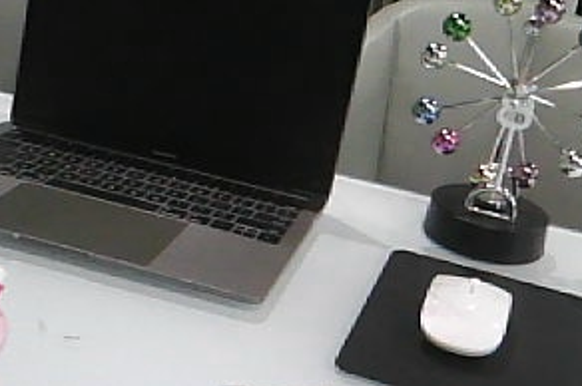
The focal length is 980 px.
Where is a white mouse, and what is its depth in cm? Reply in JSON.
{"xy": [465, 309], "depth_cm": 66.5}
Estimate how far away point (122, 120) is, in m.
0.868
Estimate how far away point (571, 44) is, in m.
1.074
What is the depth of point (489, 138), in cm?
109.3
